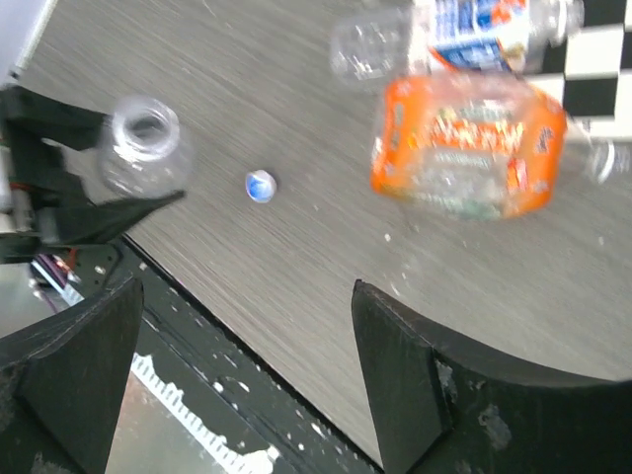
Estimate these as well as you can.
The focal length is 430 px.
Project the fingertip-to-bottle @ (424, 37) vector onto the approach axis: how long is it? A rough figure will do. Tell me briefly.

Close to 276 millimetres.

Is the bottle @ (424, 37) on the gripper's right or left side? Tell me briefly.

Right.

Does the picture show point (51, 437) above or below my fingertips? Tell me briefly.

In the picture, point (51, 437) is below the fingertips.

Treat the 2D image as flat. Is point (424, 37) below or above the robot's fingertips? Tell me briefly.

Point (424, 37) appears above the robot's fingertips in the 2D image.

